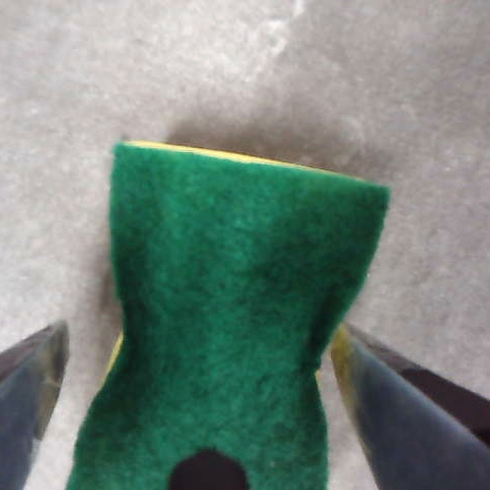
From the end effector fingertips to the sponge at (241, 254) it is 0.04 meters.
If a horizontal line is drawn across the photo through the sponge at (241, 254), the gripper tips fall below it.
